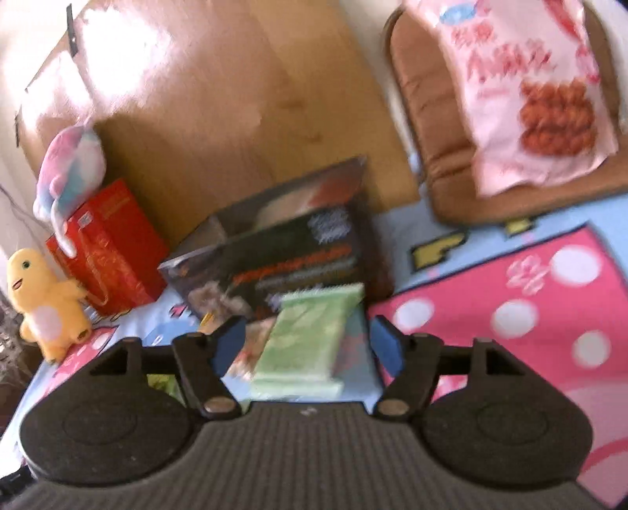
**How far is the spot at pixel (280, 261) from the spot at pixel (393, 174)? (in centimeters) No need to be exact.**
Around 22 cm.

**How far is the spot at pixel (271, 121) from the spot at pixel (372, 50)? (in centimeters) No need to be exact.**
Around 16 cm.

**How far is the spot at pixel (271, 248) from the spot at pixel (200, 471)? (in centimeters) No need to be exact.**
Around 18 cm.

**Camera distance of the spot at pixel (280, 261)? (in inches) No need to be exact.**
Close to 8 in.

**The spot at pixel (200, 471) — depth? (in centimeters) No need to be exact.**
The depth is 4 cm.

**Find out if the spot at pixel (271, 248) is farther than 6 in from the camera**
Yes.

